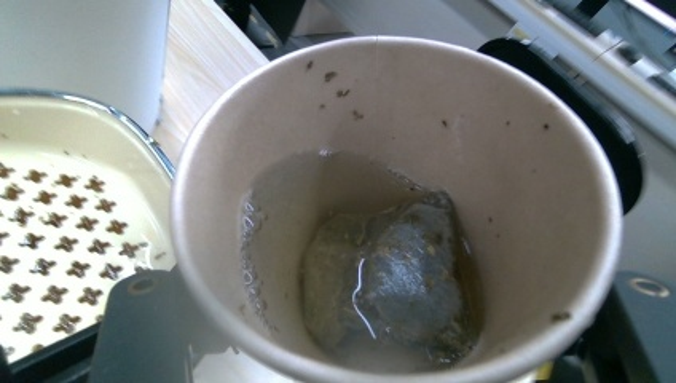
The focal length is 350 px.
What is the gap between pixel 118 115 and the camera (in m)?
0.156

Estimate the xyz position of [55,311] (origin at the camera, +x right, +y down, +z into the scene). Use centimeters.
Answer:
(-10.2, 4.4, 12.5)

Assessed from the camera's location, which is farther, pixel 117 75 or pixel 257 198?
pixel 117 75

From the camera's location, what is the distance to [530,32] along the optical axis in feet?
3.955

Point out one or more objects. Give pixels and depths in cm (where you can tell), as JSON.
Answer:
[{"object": "paper cup", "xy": [399, 208]}, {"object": "perforated strainer lid", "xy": [64, 240], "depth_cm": 14.0}, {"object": "wet tea bag", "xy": [391, 280]}]

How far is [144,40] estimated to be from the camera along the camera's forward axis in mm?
229

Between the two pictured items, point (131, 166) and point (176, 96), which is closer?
point (131, 166)

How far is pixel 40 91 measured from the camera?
147mm

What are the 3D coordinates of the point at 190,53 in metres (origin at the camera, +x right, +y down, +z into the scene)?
(-0.174, -0.163, 0.409)

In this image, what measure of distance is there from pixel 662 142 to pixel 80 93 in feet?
4.625

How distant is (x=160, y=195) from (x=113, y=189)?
0.084 ft

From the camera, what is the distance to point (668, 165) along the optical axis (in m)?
1.048

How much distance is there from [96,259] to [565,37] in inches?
56.06

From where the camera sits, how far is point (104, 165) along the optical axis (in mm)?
163

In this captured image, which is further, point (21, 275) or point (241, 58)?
point (241, 58)

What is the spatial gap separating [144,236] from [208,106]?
9.75 inches

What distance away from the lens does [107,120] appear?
155mm

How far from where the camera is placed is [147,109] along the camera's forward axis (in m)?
0.280
